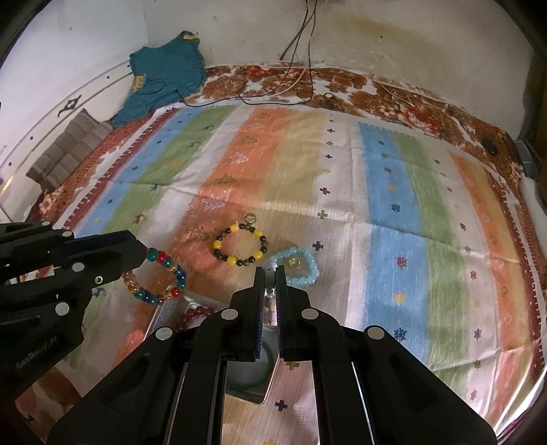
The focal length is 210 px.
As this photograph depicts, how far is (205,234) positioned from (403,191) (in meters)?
0.393

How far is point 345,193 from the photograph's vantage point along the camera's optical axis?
36.8cm

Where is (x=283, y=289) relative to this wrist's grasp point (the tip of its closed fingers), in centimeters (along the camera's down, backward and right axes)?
(-0.6, 3.3, 0.4)

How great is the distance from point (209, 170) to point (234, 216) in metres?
0.140

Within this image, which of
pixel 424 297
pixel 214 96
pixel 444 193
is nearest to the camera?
pixel 424 297

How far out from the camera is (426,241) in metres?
0.301

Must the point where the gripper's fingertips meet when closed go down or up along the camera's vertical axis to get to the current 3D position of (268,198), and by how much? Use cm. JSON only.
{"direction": "up", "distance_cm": 8.0}

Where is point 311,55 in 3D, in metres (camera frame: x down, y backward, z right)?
(-0.735, -0.696, 0.170)

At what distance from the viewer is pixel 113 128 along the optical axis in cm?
59.6

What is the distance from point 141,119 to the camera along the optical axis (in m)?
0.621

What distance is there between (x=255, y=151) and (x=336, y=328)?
17.14 inches

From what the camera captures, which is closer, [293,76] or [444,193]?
[444,193]

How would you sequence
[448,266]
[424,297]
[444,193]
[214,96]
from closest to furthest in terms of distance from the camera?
[424,297], [448,266], [444,193], [214,96]

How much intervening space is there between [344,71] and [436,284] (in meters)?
0.850

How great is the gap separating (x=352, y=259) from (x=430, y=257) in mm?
152

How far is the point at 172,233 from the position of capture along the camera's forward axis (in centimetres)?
32.6

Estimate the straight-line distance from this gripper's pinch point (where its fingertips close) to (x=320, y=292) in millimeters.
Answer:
162

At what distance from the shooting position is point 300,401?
177 millimetres

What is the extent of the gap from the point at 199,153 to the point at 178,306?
0.353 metres

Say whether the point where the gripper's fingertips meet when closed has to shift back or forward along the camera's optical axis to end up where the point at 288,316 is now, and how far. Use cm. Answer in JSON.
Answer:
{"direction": "back", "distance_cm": 5.1}

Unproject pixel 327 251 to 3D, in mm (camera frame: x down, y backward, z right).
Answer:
(40, -303, 81)

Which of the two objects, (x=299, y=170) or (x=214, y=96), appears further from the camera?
(x=214, y=96)

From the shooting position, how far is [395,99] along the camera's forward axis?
1.976ft

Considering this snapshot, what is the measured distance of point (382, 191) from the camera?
0.373 metres

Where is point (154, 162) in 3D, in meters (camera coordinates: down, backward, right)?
(-0.152, -0.448, -0.295)

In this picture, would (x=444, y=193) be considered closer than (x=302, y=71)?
Yes

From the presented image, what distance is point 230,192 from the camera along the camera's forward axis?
0.377 meters
